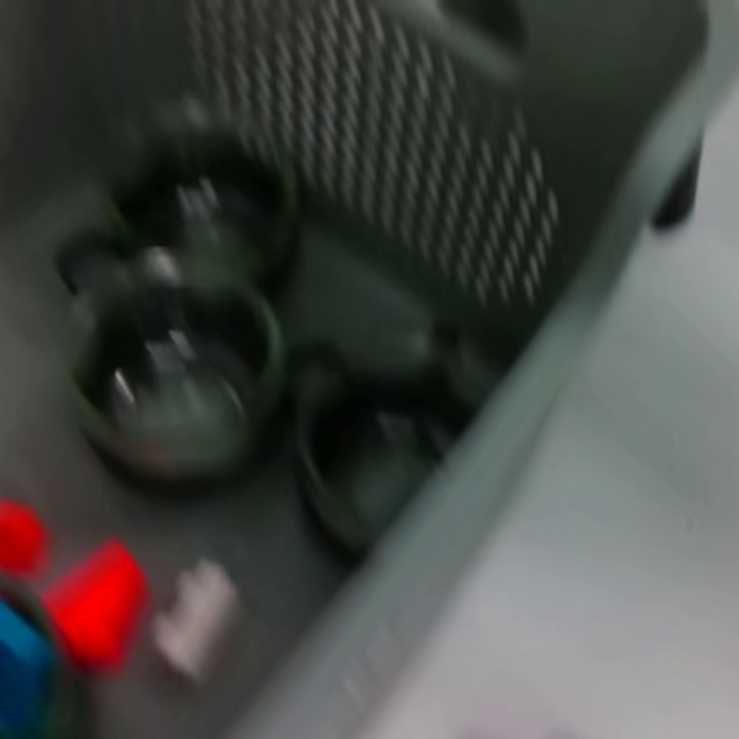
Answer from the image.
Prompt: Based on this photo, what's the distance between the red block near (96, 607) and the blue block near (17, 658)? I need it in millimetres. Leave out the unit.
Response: 38

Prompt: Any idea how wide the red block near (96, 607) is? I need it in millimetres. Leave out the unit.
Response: 32

